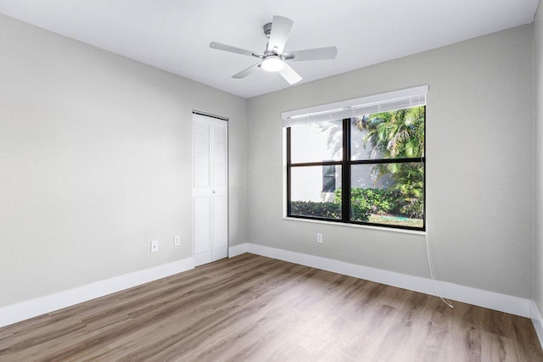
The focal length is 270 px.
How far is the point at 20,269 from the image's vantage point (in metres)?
2.26

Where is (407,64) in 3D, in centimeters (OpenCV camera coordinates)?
(146, -126, 291)

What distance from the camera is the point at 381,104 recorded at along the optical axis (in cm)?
308

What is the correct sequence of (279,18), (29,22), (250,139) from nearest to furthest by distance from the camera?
(279,18)
(29,22)
(250,139)

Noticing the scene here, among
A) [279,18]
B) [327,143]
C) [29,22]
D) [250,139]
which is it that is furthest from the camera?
[250,139]

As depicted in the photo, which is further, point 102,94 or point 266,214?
point 266,214

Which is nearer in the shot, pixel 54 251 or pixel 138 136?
pixel 54 251

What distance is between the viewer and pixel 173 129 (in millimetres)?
3395

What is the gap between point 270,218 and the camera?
414cm

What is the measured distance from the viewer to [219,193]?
4031 mm

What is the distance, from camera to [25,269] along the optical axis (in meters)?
2.28

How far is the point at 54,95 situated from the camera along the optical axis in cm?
245

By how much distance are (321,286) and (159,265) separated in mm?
1919

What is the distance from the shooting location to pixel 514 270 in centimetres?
236

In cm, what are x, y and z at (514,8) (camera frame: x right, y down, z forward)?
(187, -133, 209)

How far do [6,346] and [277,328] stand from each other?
1.95 metres

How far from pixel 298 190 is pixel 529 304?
264cm

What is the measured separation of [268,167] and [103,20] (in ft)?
8.47

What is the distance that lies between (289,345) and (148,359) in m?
0.96

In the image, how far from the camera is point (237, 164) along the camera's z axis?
168 inches

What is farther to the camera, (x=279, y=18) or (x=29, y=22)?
(x=29, y=22)

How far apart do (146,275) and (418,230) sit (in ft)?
10.1

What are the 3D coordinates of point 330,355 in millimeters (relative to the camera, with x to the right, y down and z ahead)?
(399, 1182, 1834)
